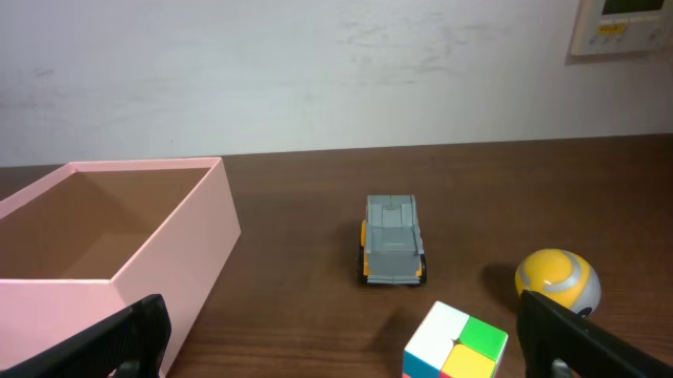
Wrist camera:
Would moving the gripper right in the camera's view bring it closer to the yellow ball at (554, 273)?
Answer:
Yes.
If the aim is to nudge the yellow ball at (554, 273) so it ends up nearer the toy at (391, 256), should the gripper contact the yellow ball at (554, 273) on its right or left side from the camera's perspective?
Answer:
Right.
